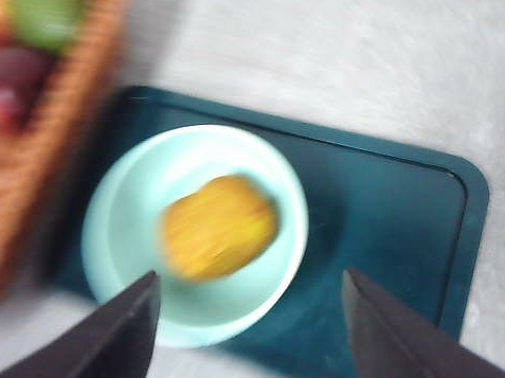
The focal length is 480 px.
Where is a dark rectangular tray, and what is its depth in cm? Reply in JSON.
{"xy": [397, 210], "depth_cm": 29.8}
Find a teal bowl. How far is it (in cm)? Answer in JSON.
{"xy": [172, 164], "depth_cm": 30.9}
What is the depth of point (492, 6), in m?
0.332
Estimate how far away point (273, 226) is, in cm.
27.8
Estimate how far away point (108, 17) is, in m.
0.316
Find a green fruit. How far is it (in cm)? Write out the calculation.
Position in the image: (47, 3)
Edges: (11, 4), (80, 21)
Span in pixels = √((80 − 11)² + (21 − 4)²) = 71 px
True span ≈ 5.1 cm
Distance from the camera = focal length × true span / span in pixels = 480 × 5.1 / 71 = 34.5 cm
